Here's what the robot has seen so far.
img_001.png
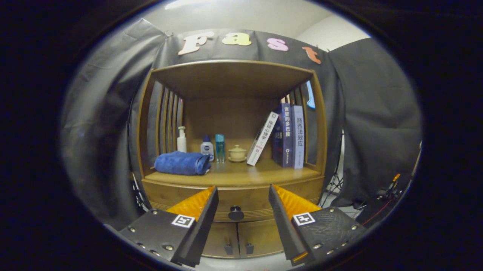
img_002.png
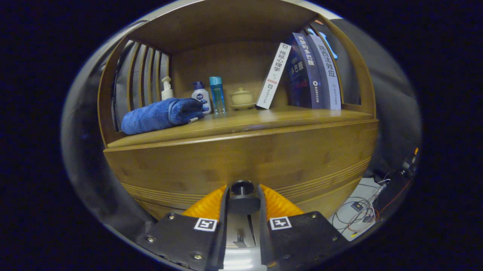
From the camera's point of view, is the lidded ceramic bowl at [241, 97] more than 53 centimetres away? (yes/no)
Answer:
No.
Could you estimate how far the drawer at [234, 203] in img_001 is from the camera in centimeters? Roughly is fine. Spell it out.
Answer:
Twenty-six centimetres.
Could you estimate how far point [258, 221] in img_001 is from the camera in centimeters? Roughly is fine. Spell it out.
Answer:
Twenty-six centimetres.
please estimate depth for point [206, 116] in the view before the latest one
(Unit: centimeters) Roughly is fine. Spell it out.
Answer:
Sixty-two centimetres.
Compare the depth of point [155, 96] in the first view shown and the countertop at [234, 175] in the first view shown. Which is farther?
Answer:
Point [155, 96] in the first view shown.
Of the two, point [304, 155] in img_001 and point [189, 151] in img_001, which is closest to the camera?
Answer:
Point [304, 155] in img_001.
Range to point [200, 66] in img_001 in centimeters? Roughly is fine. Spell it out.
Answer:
Twenty-nine centimetres.
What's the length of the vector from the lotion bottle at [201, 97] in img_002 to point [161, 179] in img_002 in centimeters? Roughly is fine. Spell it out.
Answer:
Thirty-three centimetres.
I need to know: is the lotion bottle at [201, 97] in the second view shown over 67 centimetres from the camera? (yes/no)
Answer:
No.
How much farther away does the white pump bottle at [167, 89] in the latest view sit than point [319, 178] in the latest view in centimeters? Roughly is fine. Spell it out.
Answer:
Nineteen centimetres.
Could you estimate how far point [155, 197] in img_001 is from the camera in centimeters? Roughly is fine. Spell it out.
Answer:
Twenty-four centimetres.
